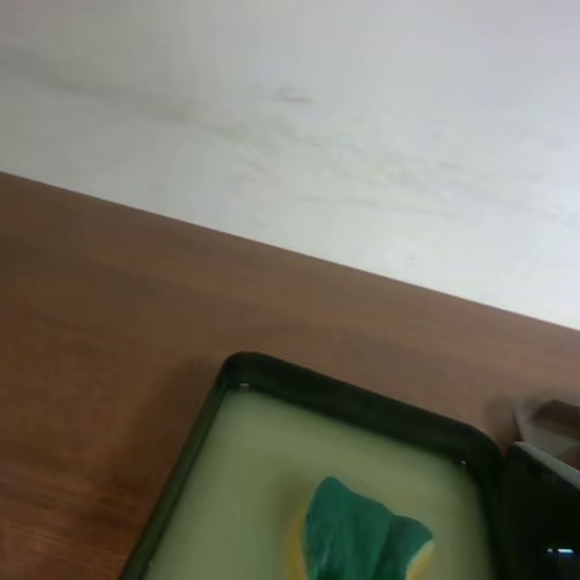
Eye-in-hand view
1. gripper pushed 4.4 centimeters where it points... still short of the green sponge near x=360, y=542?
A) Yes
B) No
A
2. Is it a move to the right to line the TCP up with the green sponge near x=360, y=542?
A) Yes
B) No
A
